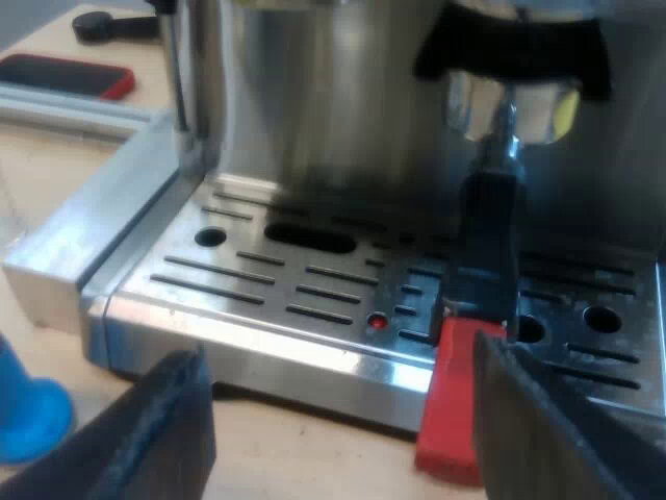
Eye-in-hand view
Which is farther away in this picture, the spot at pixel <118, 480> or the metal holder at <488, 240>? metal holder at <488, 240>
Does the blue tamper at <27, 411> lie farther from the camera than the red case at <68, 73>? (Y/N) N
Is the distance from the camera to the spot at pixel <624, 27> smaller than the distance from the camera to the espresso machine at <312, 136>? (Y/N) Y
